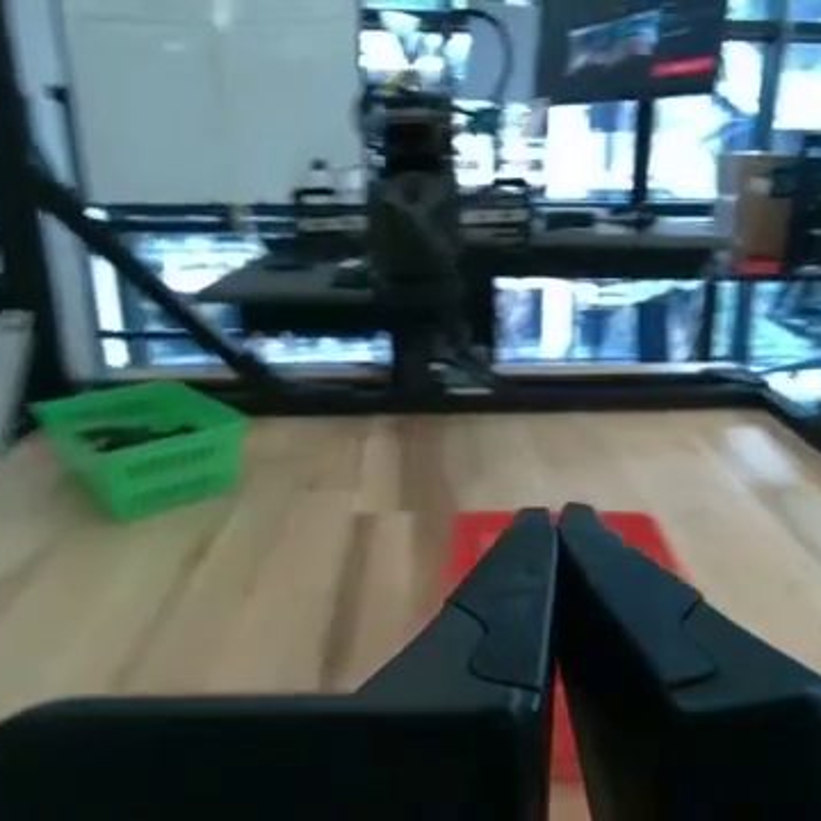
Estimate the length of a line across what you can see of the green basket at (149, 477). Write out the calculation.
True span ≈ 13.3 cm
Opposite edges: (67, 465), (246, 427)
Span in the image = √((246 − 67)² + (465 − 427)²) = 183 px
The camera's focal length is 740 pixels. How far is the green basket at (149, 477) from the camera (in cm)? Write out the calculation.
Depth = focal length × true span / span in the image = 740 × 13.3 / 183 = 53.8 cm
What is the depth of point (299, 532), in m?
0.514
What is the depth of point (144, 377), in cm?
83.7
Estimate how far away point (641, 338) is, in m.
3.564
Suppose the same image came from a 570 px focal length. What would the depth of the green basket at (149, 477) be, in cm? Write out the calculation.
Depth = focal length × true span / span in the image = 570 × 13.3 / 183 = 41.4 cm
